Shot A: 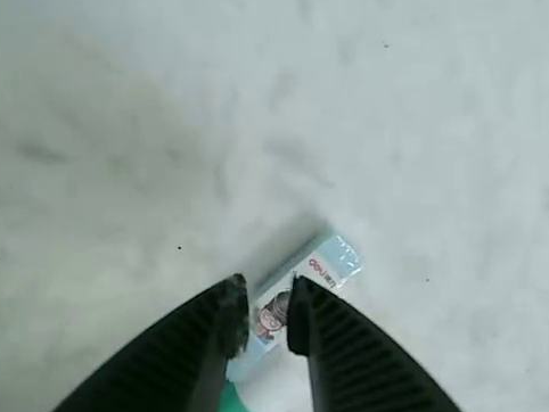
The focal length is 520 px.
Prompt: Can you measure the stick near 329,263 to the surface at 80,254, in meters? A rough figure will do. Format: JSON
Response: {"answer_m": 0.09}

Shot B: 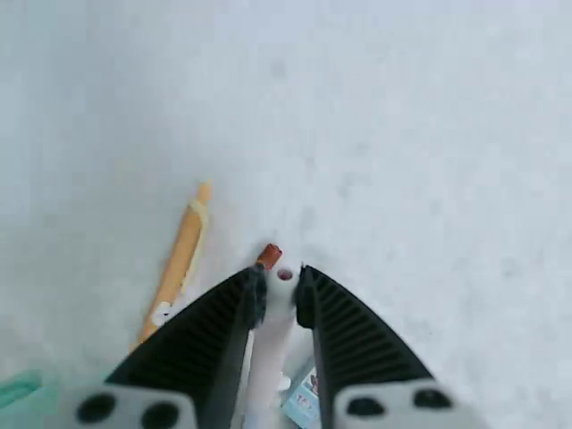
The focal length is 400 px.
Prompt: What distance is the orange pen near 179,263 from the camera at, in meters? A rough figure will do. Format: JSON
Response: {"answer_m": 0.23}

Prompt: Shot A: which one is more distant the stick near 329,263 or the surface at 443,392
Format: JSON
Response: {"answer": "stick near 329,263"}

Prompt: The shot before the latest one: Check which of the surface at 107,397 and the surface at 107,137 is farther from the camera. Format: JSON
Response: {"answer": "surface at 107,137"}

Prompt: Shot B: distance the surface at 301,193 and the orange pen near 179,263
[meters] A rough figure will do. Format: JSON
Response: {"answer_m": 0.08}

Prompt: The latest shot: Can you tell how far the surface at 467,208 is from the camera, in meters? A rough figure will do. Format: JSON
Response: {"answer_m": 0.21}

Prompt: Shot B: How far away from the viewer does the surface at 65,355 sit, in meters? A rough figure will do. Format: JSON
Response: {"answer_m": 0.24}

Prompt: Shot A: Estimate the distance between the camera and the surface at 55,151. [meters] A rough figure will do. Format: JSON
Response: {"answer_m": 0.19}

